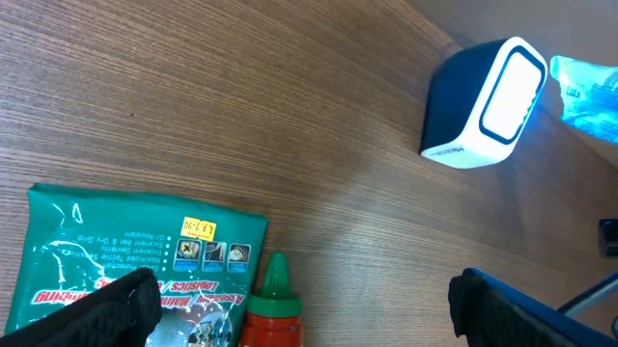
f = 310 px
Suppose a calibration error shifted a marker from the barcode at pixel [574, 93] to the green packet at pixel [103, 232]. In which direction is the shift, right or left?

Left

In a camera coordinate system whose z axis points into the scene, would the barcode at pixel [574, 93] sit at a higher z than the green packet at pixel [103, 232]?

Yes

If a depth cutoff kept only the closer of the barcode at pixel [574, 93] and the green packet at pixel [103, 232], would the barcode at pixel [574, 93] be kept?

No

Suppose the barcode at pixel [574, 93] were carried across to the other side of the gripper. Would the gripper then be to the left of it, as the camera sees it?

No

